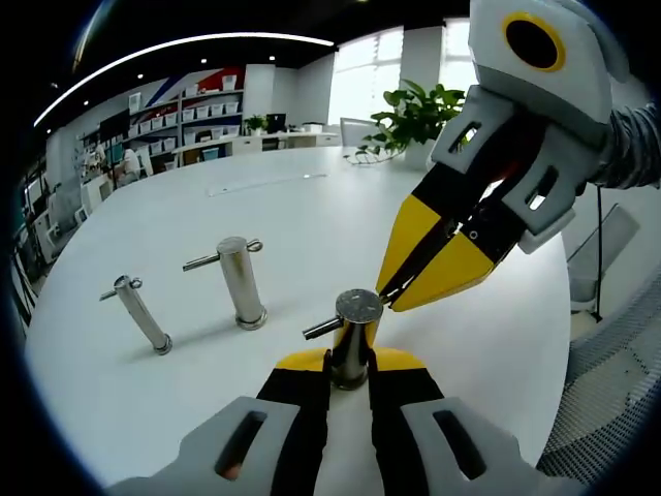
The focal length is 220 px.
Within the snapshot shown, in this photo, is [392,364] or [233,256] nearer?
[392,364]

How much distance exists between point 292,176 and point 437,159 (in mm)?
473

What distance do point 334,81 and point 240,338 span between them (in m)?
4.663

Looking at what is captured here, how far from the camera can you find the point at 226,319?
0.475ft

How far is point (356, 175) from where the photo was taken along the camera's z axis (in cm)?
56.5

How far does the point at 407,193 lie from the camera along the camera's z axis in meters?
0.454

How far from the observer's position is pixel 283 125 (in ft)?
10.258

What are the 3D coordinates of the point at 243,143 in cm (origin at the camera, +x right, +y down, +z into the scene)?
(-124.5, -136.3, 224.8)

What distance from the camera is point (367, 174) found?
58.4cm

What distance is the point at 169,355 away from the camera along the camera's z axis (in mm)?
106

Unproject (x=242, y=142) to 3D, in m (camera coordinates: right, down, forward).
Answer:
(-1.256, -1.374, 2.235)

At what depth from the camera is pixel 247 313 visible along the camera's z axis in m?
0.136

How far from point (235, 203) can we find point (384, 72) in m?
3.470

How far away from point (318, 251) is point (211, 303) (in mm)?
123

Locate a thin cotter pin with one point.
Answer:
(321, 328)

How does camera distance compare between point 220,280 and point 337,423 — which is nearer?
point 337,423

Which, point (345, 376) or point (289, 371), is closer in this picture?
point (289, 371)

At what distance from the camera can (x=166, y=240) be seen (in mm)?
228
